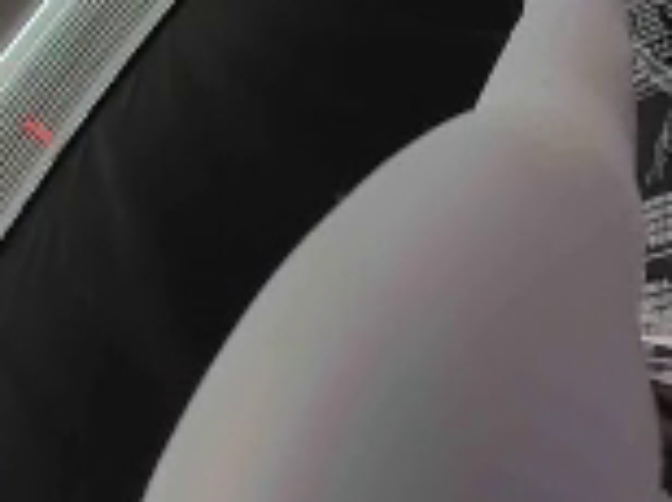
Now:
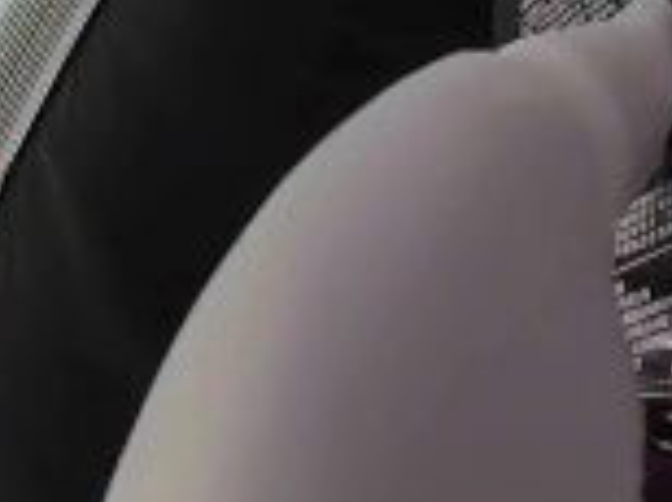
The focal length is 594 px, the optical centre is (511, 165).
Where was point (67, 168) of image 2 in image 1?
[122, 157]
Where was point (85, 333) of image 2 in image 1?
[120, 315]
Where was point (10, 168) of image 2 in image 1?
[65, 147]
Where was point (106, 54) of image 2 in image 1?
[172, 59]
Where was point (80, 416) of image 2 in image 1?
[106, 392]
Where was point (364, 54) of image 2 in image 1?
[423, 97]
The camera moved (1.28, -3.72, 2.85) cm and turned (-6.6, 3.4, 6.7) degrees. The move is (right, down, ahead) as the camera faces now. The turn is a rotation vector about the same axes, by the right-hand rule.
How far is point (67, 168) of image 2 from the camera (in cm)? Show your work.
Match in image 1: (122, 157)
Lens distortion: too large to triangulate
Depth: about 93.1 cm
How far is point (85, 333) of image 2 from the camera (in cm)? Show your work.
Match in image 1: (120, 315)
Lens distortion: too large to triangulate
Depth: about 77.3 cm
